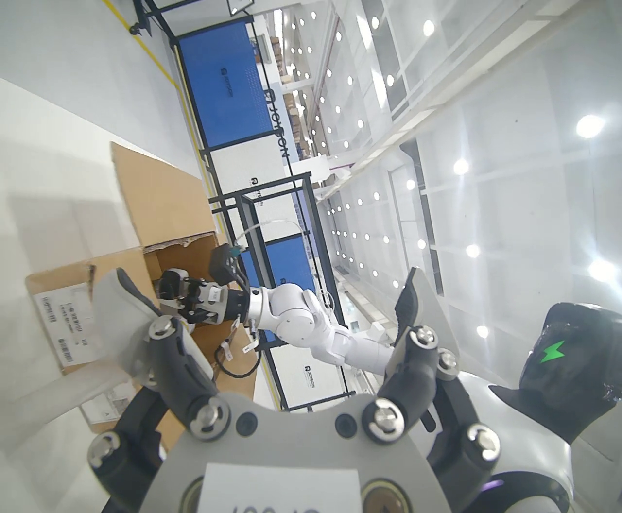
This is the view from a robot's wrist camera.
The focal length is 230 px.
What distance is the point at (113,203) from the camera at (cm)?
45.4

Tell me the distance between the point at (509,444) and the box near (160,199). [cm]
65.7

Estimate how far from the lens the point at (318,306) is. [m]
0.474

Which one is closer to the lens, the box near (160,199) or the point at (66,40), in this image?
box near (160,199)

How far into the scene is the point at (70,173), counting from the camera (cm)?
36.6

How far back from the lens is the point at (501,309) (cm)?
413.7

